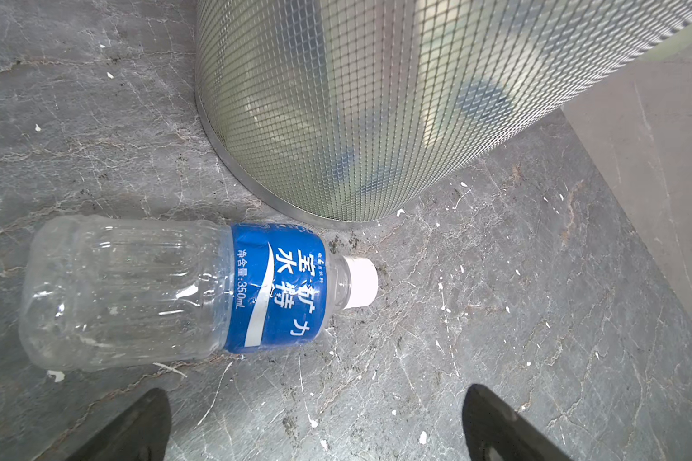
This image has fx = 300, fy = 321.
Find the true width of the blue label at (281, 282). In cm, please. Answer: Around 5 centimeters, I'd say.
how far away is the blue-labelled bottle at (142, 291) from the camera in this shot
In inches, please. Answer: Roughly 5 inches from the viewpoint.
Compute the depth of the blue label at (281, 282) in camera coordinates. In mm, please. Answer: About 144 millimeters.
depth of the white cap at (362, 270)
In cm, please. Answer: I'd estimate 19 centimeters.
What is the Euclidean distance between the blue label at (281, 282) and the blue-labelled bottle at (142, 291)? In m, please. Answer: My estimate is 0.06 meters.
